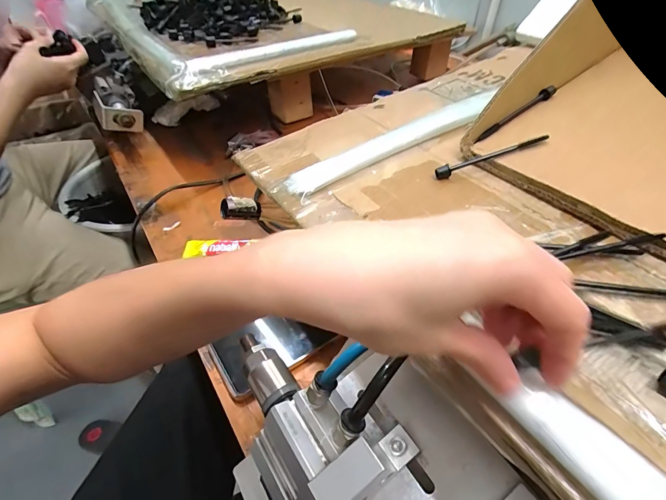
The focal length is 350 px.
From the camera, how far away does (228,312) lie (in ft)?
0.489

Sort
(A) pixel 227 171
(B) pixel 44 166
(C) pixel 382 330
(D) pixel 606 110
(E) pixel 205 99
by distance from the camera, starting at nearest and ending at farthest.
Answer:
(C) pixel 382 330 → (D) pixel 606 110 → (A) pixel 227 171 → (E) pixel 205 99 → (B) pixel 44 166

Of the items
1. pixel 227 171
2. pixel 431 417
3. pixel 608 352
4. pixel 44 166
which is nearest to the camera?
pixel 608 352

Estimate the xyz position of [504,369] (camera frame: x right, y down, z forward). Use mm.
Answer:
(75, 53, 156)

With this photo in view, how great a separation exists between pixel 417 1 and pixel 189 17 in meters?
0.722

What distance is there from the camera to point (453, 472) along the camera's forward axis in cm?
22.6

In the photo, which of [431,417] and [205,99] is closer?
[431,417]

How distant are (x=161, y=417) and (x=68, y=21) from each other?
4.029ft

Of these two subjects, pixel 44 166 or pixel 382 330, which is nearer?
pixel 382 330

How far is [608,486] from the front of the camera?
141 millimetres

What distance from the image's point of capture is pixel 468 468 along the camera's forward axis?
22.5cm

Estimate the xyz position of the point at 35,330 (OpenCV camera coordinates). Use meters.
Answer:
(-0.183, 0.050, 0.217)

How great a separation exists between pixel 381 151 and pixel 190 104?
1.625 feet

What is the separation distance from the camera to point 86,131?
1.339m

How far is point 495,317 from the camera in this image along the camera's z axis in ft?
0.568

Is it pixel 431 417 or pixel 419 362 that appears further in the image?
pixel 431 417

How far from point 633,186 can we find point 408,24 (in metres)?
0.914

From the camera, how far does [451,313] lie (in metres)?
0.131

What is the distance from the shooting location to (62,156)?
941mm

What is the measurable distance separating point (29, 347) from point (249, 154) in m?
0.241

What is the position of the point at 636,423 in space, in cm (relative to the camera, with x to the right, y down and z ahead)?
(14.1, 8.1, 16.4)

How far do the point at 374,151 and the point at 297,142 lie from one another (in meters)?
0.092

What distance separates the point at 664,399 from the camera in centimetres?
17.3
